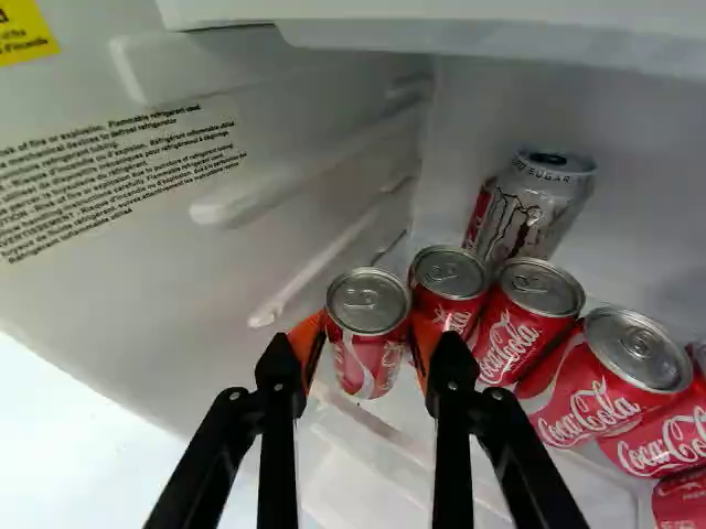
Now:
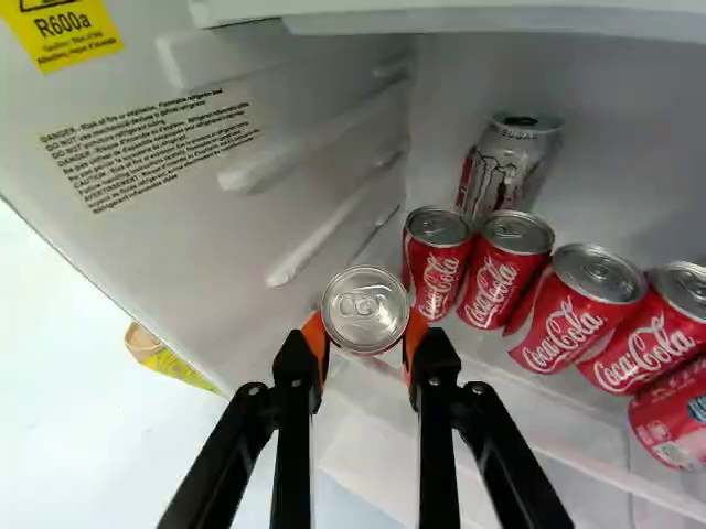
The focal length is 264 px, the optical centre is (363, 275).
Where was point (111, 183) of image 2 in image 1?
[36, 224]
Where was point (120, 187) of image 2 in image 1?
[49, 229]
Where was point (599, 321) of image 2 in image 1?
[636, 408]
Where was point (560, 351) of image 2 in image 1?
[584, 430]
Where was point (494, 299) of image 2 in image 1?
[509, 357]
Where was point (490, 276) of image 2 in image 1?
[506, 333]
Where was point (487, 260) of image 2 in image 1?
[504, 316]
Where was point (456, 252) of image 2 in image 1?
[468, 305]
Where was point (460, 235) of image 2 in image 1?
[475, 285]
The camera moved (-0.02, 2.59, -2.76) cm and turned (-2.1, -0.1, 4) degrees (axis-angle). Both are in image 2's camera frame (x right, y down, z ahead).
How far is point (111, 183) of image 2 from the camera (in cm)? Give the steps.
Same point in image 1: (36, 224)
Lens distortion: too large to triangulate
Estimated depth ≈ 10.6 cm
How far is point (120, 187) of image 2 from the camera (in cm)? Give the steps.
Same point in image 1: (49, 229)
Lens distortion: too large to triangulate
Estimated depth ≈ 10.9 cm
